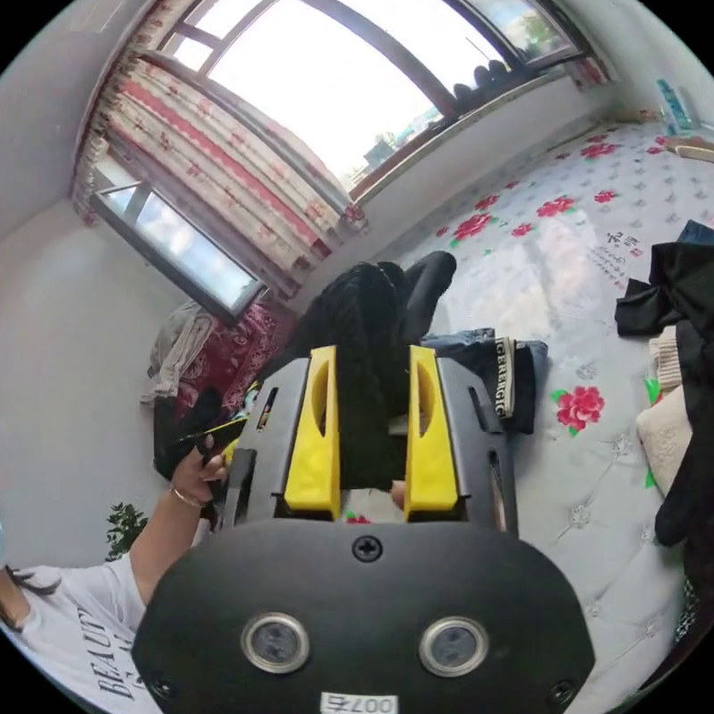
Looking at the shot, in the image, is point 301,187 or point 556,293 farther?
point 301,187

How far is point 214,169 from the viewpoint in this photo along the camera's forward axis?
1.018 meters

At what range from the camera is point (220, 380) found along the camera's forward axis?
4.020 feet

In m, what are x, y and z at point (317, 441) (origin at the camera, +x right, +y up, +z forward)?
(-0.012, -0.026, 0.074)

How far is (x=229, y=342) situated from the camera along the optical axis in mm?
1357

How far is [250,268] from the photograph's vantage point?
4.849 ft

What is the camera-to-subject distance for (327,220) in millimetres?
1251

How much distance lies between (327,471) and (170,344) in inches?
64.14

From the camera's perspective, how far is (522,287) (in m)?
0.553

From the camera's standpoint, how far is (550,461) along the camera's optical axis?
30.5cm

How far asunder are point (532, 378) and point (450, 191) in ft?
3.822

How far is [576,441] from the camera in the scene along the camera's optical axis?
0.946ft

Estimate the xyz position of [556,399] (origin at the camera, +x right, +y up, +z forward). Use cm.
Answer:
(34.8, -7.5, 35.4)

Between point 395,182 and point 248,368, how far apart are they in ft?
4.159

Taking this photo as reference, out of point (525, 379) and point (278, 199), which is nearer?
point (525, 379)

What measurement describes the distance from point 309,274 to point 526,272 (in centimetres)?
122.4

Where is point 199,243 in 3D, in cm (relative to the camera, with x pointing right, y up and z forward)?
(-111.6, 79.9, 147.5)

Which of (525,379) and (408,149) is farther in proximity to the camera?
(408,149)

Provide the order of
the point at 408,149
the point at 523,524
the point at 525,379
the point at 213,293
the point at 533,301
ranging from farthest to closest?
the point at 213,293 → the point at 408,149 → the point at 533,301 → the point at 525,379 → the point at 523,524

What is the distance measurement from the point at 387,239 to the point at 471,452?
4.682ft

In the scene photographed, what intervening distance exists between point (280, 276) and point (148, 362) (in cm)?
106.7

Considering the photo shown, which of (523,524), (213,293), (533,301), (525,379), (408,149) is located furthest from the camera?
(213,293)

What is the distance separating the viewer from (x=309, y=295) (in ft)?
5.263
